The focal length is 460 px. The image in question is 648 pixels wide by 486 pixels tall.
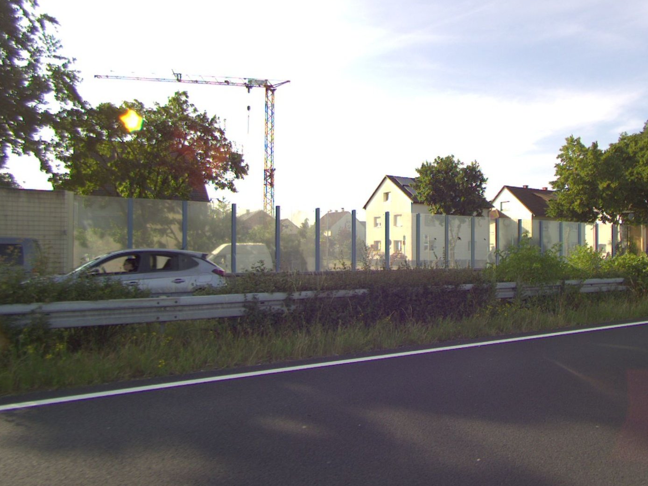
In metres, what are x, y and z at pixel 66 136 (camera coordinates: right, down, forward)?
(-10.87, -4.36, 20.51)

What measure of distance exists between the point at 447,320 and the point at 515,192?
58.2m

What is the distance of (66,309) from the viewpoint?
5846 millimetres

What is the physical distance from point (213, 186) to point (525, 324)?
18.7 meters

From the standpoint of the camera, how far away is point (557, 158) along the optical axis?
122 feet

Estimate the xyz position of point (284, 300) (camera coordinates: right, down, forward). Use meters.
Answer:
(-0.59, 0.85, 7.08)

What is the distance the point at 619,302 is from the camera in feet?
31.8

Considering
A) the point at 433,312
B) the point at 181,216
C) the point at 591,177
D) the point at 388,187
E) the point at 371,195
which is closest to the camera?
the point at 433,312

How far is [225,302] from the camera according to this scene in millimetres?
6741

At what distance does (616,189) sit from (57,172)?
34813 millimetres

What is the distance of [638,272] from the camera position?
11.0m

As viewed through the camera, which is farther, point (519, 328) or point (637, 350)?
point (519, 328)

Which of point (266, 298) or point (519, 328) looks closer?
point (266, 298)

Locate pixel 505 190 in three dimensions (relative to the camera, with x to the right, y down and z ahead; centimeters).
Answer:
(2491, -692, 6114)

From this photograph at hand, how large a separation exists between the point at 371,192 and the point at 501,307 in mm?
47570

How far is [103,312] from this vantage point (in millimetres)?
5998

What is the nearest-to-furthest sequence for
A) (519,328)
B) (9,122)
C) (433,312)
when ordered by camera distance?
1. (519,328)
2. (433,312)
3. (9,122)

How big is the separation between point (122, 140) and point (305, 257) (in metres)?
17.1

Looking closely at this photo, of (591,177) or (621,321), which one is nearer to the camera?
(621,321)

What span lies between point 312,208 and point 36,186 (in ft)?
35.0

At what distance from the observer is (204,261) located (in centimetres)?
997

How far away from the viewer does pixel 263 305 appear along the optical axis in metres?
6.88

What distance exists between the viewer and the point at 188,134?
794 inches
